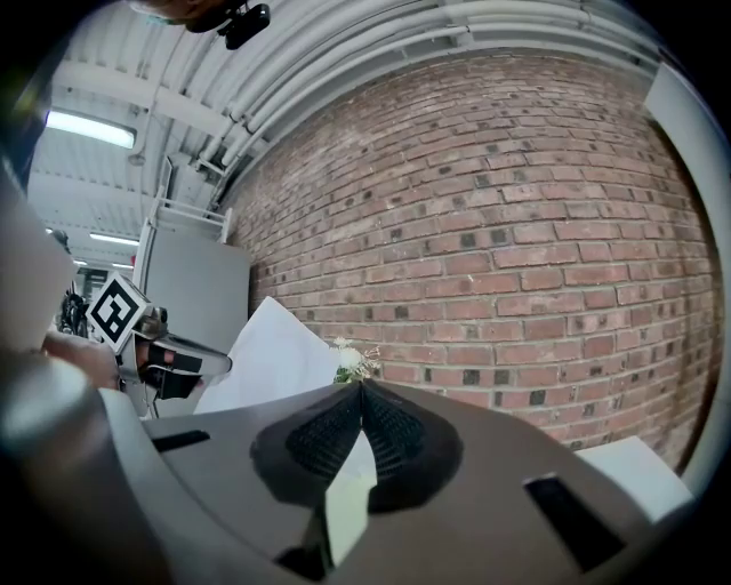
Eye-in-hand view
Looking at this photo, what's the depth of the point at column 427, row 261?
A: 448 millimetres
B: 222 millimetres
A
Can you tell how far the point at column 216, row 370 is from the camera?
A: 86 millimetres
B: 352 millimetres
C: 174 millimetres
C
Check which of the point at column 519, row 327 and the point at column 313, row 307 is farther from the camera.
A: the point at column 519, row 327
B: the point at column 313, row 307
B
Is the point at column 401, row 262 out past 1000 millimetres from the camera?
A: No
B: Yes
A
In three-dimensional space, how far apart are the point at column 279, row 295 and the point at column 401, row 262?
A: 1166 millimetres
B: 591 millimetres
B
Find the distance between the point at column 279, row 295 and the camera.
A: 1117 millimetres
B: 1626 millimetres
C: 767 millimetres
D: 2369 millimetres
C
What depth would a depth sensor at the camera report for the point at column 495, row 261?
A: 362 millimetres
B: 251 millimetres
A
